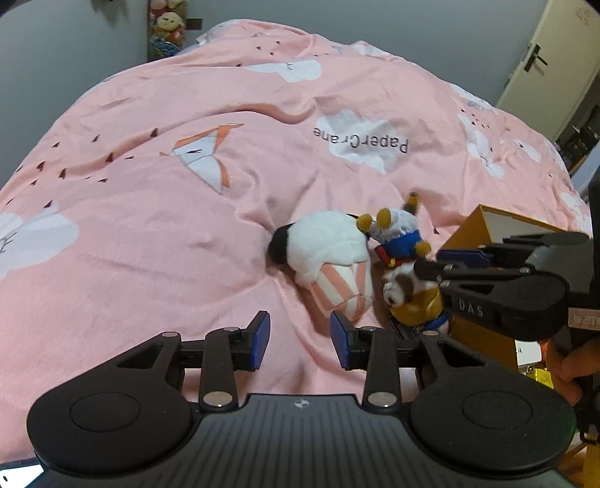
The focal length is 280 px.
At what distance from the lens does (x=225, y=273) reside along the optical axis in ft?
0.733

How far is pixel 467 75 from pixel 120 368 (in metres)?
2.304

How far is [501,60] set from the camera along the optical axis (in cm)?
127.6

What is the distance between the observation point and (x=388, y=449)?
4.4 centimetres

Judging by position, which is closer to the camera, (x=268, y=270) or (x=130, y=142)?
(x=268, y=270)

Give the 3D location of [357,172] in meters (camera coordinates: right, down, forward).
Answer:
(0.091, -0.126, 0.435)

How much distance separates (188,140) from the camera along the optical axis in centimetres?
30.6

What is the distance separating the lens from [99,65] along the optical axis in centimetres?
99.6

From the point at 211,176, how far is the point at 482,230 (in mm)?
292

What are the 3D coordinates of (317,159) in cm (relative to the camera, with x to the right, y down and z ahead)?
(2.3, -13.0, 38.5)

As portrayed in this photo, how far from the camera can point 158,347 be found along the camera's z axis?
86 millimetres

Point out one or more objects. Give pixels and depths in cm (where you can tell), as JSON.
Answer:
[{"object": "pink duvet", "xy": [149, 244], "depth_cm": 18.6}, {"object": "plush dog", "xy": [405, 285], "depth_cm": 23.8}, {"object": "orange box", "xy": [483, 225], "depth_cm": 25.5}, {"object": "phone screen", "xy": [18, 475]}, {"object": "white panda plush", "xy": [330, 258], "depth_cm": 22.5}]

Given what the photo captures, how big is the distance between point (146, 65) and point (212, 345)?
1.905ft

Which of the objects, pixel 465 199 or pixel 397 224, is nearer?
pixel 397 224

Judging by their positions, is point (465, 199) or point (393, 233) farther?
point (465, 199)

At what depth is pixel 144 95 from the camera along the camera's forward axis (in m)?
0.344

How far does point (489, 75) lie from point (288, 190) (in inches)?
85.45

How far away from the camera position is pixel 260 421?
0.053 meters
